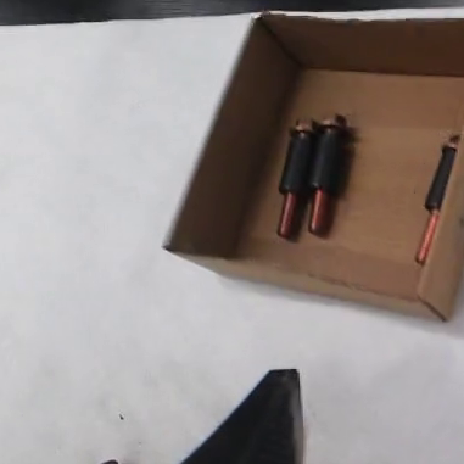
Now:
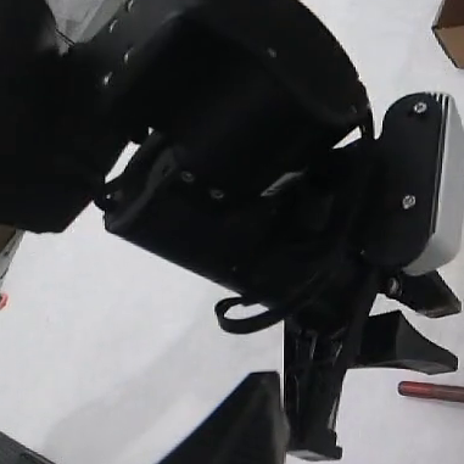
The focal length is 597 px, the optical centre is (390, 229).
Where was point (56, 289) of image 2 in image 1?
out of view
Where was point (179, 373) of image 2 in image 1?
out of view
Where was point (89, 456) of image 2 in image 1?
out of view
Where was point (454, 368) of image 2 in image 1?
out of view
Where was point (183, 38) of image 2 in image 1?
out of view
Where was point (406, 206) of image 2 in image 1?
out of view
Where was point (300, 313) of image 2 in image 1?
out of view
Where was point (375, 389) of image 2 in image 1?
out of view
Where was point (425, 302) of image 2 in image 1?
out of view
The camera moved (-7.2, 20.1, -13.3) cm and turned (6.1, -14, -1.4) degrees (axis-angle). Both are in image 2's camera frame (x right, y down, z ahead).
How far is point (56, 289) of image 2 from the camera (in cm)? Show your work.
Same point in image 1: out of view, so can't triangulate
Depth by eye ≈ 67.6 cm
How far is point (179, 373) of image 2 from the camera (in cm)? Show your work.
Same point in image 1: out of view, so can't triangulate
Depth by eye ≈ 51.9 cm
